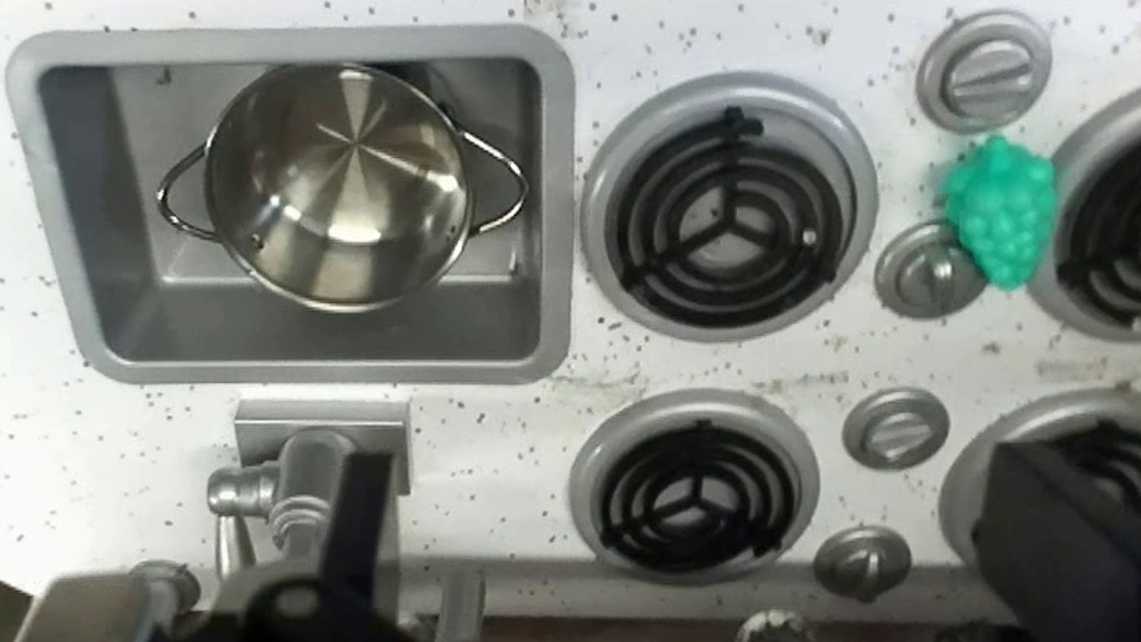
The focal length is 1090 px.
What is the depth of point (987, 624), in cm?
63.9
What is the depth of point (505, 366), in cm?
55.2
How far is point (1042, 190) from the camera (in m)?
0.457
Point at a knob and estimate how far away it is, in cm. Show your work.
Position in the image: (922, 272)
Edge pixels: (898, 237), (949, 314)
Span in the image = √((949 − 898)² + (314 − 237)²) = 92 px
True span ≈ 4.4 cm
Distance = focal length × true span ÷ span in the image = 1090 × 4.4 ÷ 92 = 52.1 cm
